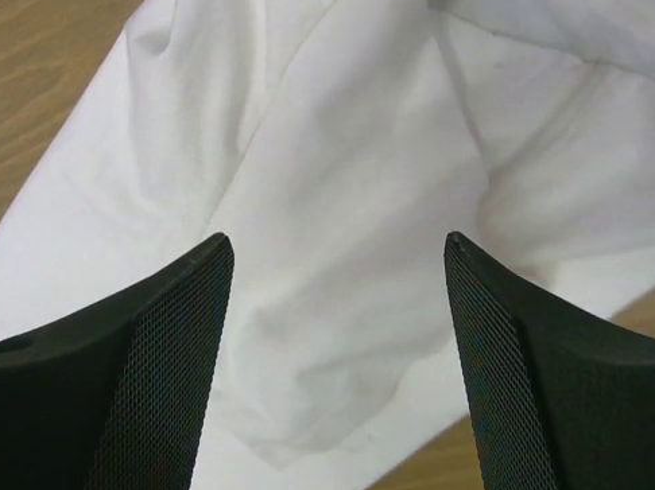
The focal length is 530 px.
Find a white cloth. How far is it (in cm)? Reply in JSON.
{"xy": [399, 47], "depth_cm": 20.9}
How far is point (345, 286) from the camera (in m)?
0.25
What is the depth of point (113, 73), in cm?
24.4
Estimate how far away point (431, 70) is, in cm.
20.8
